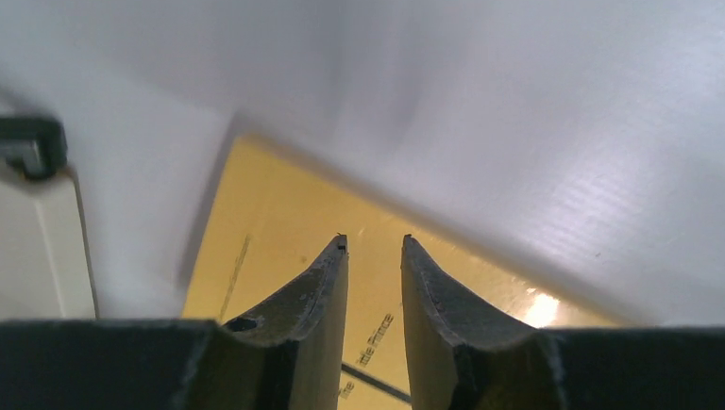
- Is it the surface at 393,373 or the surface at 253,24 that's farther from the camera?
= surface at 393,373
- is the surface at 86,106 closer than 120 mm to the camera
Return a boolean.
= false
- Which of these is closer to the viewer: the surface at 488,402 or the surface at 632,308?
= surface at 488,402
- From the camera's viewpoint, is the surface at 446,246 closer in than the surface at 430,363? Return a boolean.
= false
